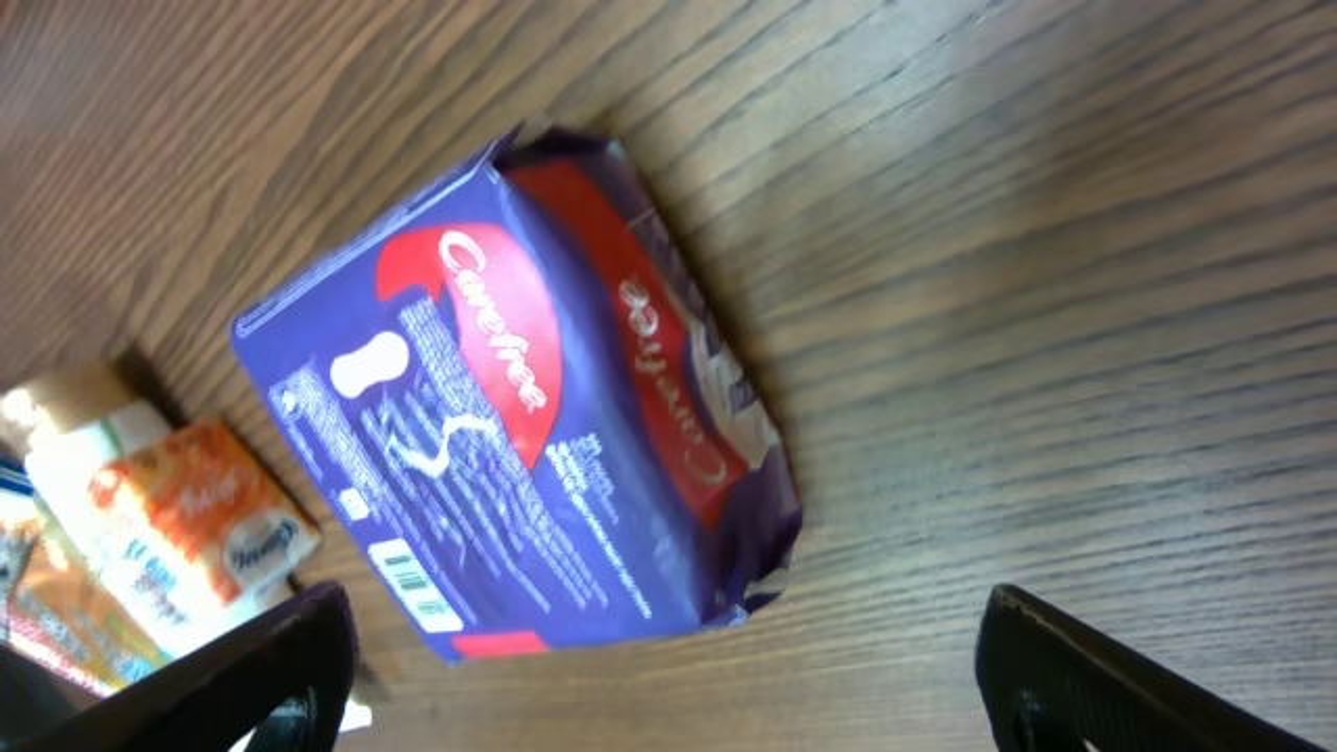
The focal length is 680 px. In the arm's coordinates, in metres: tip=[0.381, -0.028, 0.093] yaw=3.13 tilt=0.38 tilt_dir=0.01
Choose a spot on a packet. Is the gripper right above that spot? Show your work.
Packet: at (489, 362)
Going straight down, the gripper lands at: (806, 357)
Offset right in the image ≈ -0.050 m
Offset up in the image ≈ 0.017 m
Image right, in the arm's axes = (cos(yaw), sin(yaw)) = (cos(3.13), sin(3.13)) = (-1.000, 0.012)
Image up, in the arm's axes = (-sin(yaw), cos(yaw)) = (-0.012, -1.000)
Move = offset right × image right + offset up × image up = -0.050 × (-1.000, 0.012) + 0.017 × (-0.012, -1.000) = (0.050, -0.018) m
Goal = tip + move = (0.381, -0.028) + (0.050, -0.018) = (0.431, -0.046) m
Distance to move = √(0.050² + (-0.018)²) = 0.053 m
Lined up (within 0.02 m)? 0.053 ≥ 0.02, so no
